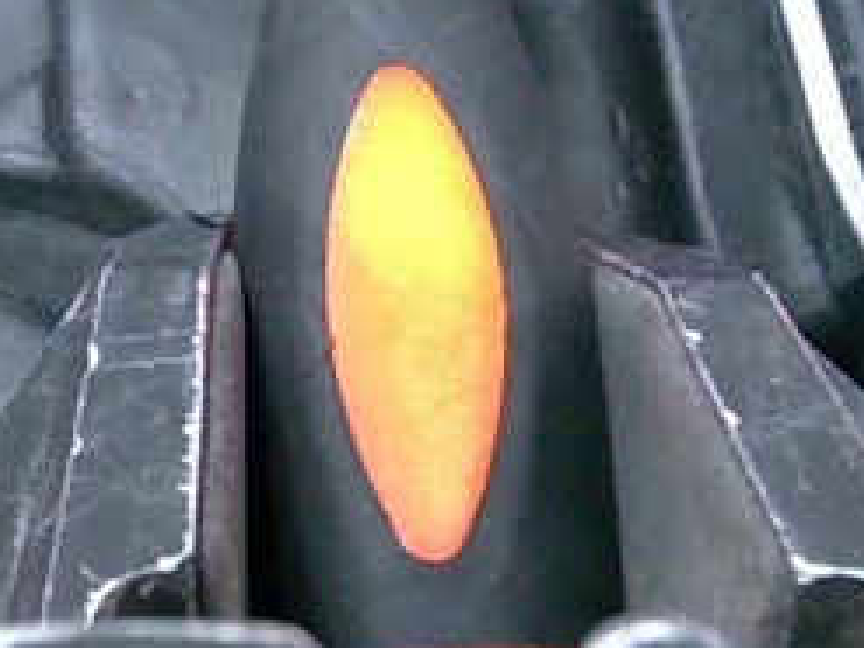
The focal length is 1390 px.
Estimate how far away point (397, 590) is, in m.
0.078
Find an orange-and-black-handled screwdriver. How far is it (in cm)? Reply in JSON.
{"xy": [435, 457], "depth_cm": 8.1}
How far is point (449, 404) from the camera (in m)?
0.083
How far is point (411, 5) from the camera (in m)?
0.094
